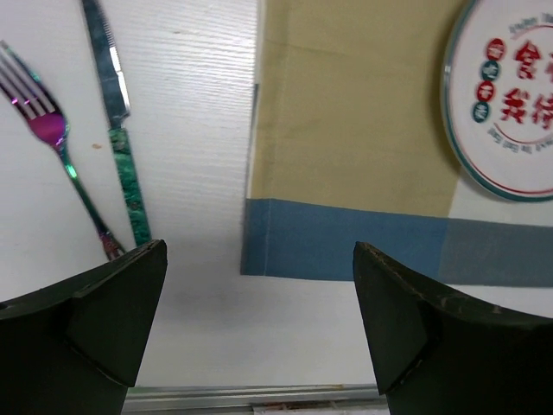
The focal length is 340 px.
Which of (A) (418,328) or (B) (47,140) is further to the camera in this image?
(B) (47,140)

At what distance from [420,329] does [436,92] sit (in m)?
0.254

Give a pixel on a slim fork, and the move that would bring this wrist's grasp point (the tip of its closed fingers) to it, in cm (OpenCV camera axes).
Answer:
(52, 143), offset (-15.2, -6.6, 9.4)

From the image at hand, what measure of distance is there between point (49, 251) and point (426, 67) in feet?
1.089

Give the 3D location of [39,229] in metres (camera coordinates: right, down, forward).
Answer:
(-0.177, 0.014, 0.257)

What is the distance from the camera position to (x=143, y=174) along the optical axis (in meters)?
0.260

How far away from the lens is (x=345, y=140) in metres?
0.274

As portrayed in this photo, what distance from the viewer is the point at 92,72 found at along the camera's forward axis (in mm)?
239

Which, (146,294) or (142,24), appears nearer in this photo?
(146,294)

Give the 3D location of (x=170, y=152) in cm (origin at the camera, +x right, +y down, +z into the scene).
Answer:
(-7.6, -4.4, 25.9)

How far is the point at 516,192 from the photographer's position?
29.1cm

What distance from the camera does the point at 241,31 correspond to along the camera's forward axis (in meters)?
0.247

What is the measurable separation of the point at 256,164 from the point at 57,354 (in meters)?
0.208

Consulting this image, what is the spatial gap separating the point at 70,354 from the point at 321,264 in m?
0.235

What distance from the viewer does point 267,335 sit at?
306mm

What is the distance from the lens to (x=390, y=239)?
300 millimetres

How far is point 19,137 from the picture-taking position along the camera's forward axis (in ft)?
0.791

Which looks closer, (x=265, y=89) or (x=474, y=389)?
(x=474, y=389)

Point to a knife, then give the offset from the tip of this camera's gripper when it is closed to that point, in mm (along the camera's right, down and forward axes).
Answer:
(121, 147), offset (-105, -64, 101)
